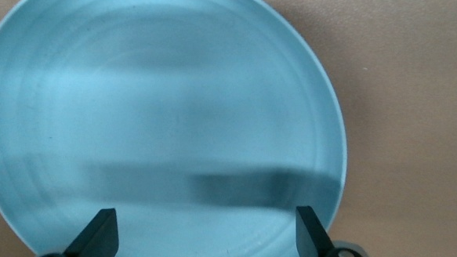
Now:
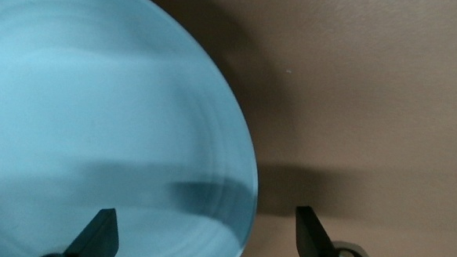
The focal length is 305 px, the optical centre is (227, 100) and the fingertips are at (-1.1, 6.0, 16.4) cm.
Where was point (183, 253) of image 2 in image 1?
[253, 244]
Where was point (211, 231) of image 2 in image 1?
[283, 221]
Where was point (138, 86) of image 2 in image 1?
[223, 90]
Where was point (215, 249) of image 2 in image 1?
[286, 240]
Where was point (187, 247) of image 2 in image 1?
[258, 238]
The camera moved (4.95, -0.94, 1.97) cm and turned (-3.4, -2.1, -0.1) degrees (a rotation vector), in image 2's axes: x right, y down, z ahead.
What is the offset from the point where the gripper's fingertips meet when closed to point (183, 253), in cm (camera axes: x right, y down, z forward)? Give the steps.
In image 1: (253, 244)
Lens distortion: small
Without the rotation = (253, 244) rotated by (3.4, 2.1, 0.1) degrees = (263, 223)
Shift in x = 263 - 183 = 80 px
Pixels from centre = 263 - 227 = 36 px
Depth = (focal length × move right - pixels from centre × move ahead) / shift = (305 × 4.95 - 36 × 1.97) / 80 = (1509.75 - 70.92) / 80 = 1438.83 / 80 = 18.0 cm
Right of the camera = (x - centre x) × depth / focal length = (183 - 227) × 18.0 / 305 = -2.6 cm
Down from the camera = (y - centre y) × depth / focal length = (253 - 100) × 18.0 / 305 = 9.0 cm
From the fingertips = (right, down, depth) - fingertips = (-2.6, 9.0, 18.0) - (-1.1, 6.0, 16.4) = (-1.5, 3.0, 1.6) cm
Between the fingers? no
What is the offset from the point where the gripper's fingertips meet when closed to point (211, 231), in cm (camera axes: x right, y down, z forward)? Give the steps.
In image 1: (283, 221)
Lens distortion: small
Without the rotation = (283, 221) rotated by (3.4, 2.1, 0.1) degrees = (293, 201)
Shift in x = 293 - 211 = 82 px
Pixels from centre = 293 - 227 = 66 px
Depth = (focal length × move right - pixels from centre × move ahead) / shift = (305 × 4.95 - 66 × 1.97) / 82 = (1509.75 - 130.02) / 82 = 1379.73 / 82 = 16.8 cm
Right of the camera = (x - centre x) × depth / focal length = (211 - 227) × 16.8 / 305 = -0.9 cm
Down from the camera = (y - centre y) × depth / focal length = (231 - 100) × 16.8 / 305 = 7.2 cm
From the fingertips = (right, down, depth) - fingertips = (-0.9, 7.2, 16.8) - (-1.1, 6.0, 16.4) = (0.2, 1.2, 0.4) cm
Between the fingers? maybe
